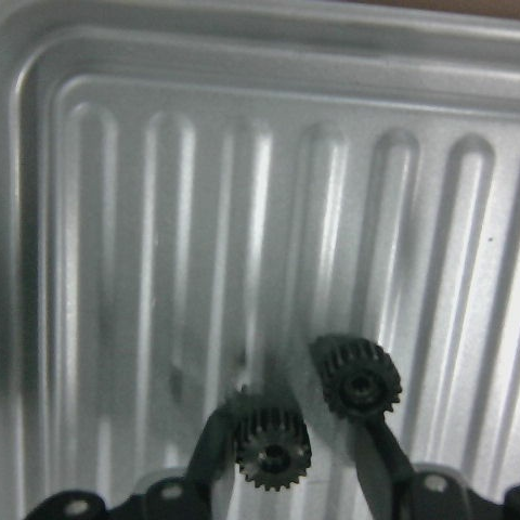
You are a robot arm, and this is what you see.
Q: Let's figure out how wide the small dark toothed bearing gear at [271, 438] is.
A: ~2.1 centimeters
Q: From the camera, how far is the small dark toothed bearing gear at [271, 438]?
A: ~13.7 centimeters
